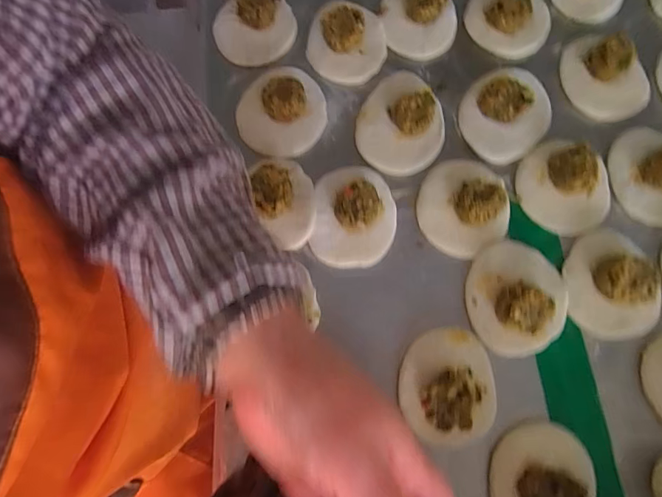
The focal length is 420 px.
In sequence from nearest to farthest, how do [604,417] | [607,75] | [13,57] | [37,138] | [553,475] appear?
1. [13,57]
2. [37,138]
3. [553,475]
4. [604,417]
5. [607,75]

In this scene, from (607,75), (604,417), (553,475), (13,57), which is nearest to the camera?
(13,57)

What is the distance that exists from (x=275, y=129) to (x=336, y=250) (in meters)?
0.137

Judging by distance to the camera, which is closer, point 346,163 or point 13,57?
point 13,57

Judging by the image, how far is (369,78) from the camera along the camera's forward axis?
1.400 ft

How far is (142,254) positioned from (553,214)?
0.346 metres

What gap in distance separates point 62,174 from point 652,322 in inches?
17.01

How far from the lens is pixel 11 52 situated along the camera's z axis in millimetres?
183

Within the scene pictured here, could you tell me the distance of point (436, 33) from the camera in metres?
0.431

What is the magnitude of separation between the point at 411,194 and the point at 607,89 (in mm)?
226

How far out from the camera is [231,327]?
0.587 feet

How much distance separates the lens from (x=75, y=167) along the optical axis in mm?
208

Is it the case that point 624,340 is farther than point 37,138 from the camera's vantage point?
Yes

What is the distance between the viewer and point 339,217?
0.365m

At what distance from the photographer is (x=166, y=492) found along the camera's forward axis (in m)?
0.380

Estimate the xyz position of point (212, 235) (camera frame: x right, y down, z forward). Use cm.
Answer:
(-5.4, -0.6, 19.7)

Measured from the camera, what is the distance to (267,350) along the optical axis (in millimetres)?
175

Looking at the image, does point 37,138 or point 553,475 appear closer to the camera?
point 37,138

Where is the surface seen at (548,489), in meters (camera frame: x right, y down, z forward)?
(0.159, 0.176, 0.299)

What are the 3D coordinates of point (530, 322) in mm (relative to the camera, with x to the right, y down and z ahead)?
(161, 59, 330)

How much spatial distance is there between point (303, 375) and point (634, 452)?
32.2 cm

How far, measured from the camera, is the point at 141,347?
0.999ft

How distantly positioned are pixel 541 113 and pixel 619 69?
0.279 ft
